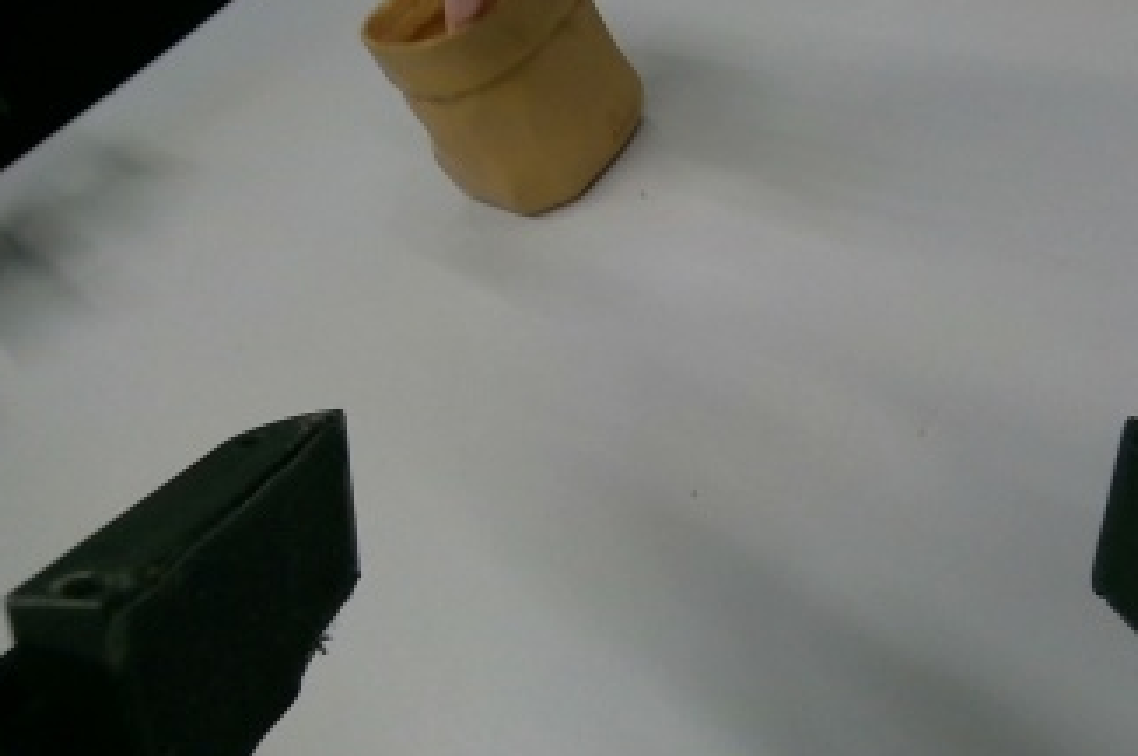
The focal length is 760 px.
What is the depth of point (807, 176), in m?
0.26
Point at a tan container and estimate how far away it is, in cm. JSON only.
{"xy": [519, 89], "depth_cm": 25.4}
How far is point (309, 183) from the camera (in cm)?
36.6
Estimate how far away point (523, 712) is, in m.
0.18
